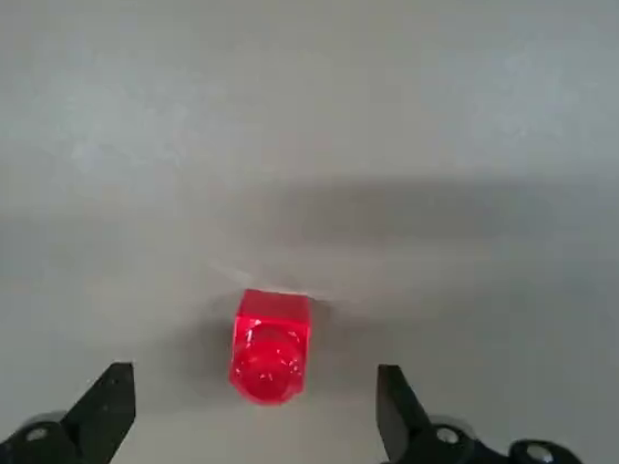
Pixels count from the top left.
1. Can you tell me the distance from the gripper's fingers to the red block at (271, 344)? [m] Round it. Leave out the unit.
0.01
